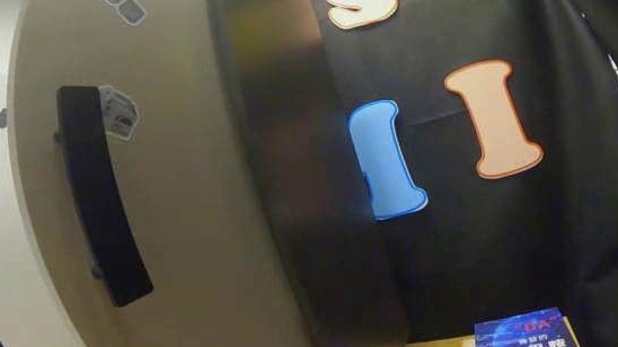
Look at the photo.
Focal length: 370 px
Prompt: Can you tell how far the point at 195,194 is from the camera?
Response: 0.305 m

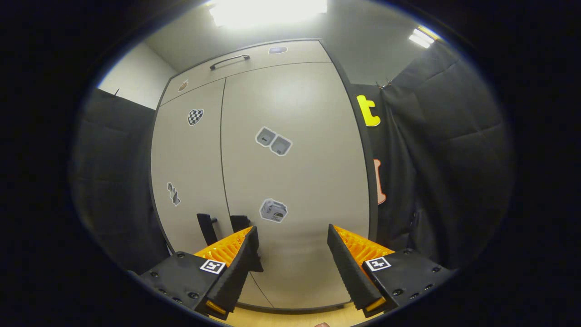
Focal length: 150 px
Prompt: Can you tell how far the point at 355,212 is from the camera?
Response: 0.222 m

